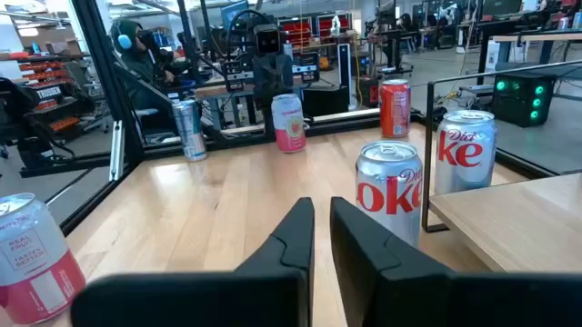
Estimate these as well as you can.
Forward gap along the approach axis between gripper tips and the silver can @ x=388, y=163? 14.4 centimetres or so.
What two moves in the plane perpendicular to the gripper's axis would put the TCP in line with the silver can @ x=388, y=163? Aligning the claw with the silver can @ x=388, y=163 in the gripper's frame takes 7.4 centimetres right and 3.6 centimetres down.
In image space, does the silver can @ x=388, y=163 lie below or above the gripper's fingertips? The silver can @ x=388, y=163 appears above the gripper's fingertips in the image.
